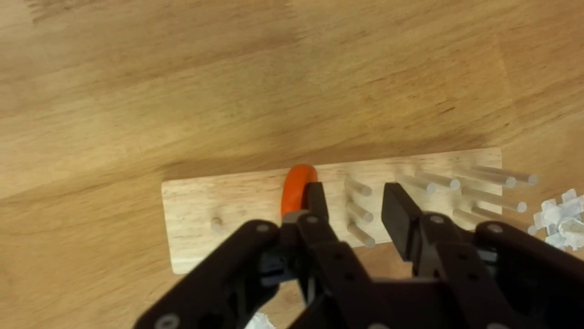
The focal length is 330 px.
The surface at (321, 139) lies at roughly 20.9 centimetres from the camera.
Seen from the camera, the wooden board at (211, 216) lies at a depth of 18.9 centimetres.
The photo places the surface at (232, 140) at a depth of 19.8 centimetres.
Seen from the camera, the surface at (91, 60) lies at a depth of 17.9 centimetres.
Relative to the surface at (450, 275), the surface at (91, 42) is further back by 8.9 centimetres.
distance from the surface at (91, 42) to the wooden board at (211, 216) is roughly 11.3 centimetres
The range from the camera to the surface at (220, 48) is 19.1 centimetres.
